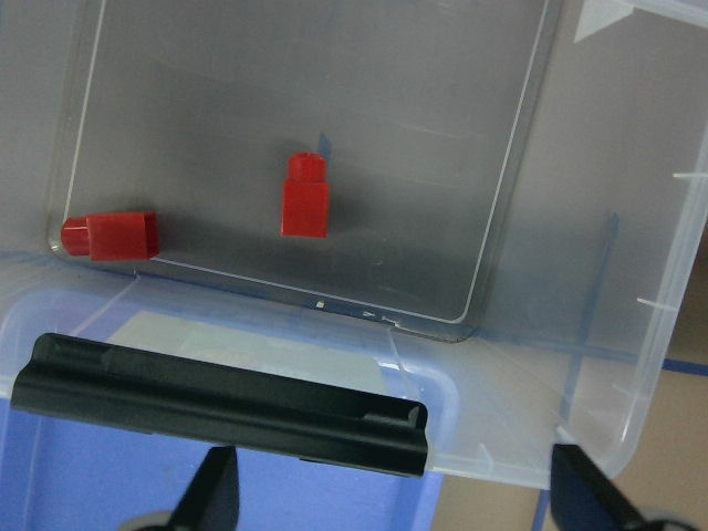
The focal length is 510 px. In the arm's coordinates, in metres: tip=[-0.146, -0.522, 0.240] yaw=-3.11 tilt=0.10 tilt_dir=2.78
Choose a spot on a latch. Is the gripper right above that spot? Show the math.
Latch: at (222, 404)
Spot straight below the gripper: (343, 298)
Gap right in the picture ≈ -0.065 m
Gap up in the picture ≈ -0.011 m
Picture right, in the arm's axes = (cos(yaw), sin(yaw)) = (cos(-3.11), sin(-3.11)) = (-1.000, -0.032)
Picture up, in the arm's axes = (-sin(yaw), cos(yaw)) = (0.032, -1.000)
Move = gap right × picture right + gap up × picture up = -0.065 × (-1.000, -0.032) + (-0.011) × (0.032, -1.000) = (0.065, 0.013) m
Goal = tip + move = (-0.146, -0.522) + (0.065, 0.013) = (-0.081, -0.509) m
Length of the move = √(0.065² + 0.013²) = 0.066 m
Lined up (within 0.02 m)? 0.066 ≥ 0.02, so no
